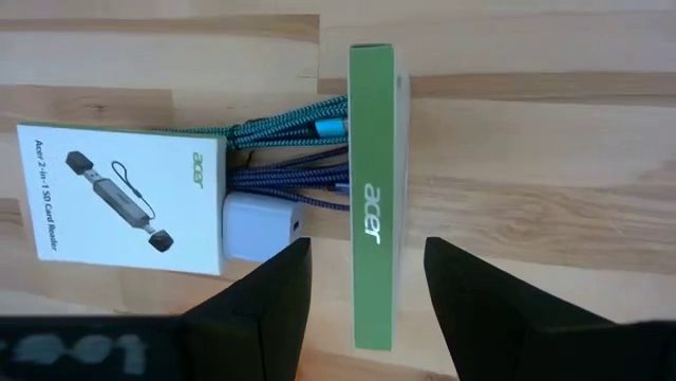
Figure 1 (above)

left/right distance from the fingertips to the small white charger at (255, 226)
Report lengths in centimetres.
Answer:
6.3 left
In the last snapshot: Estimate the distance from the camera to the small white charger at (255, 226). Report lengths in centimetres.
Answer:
21.1
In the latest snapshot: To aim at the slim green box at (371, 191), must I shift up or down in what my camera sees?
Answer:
up
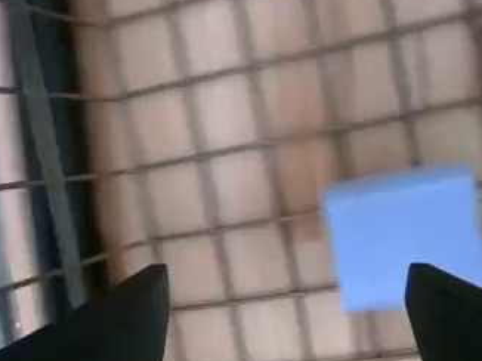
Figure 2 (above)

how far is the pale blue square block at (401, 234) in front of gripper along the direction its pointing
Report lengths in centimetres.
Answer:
4.1
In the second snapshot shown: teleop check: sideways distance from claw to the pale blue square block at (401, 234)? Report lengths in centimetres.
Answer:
3.7 right
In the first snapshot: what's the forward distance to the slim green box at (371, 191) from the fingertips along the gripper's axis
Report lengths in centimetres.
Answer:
2.3
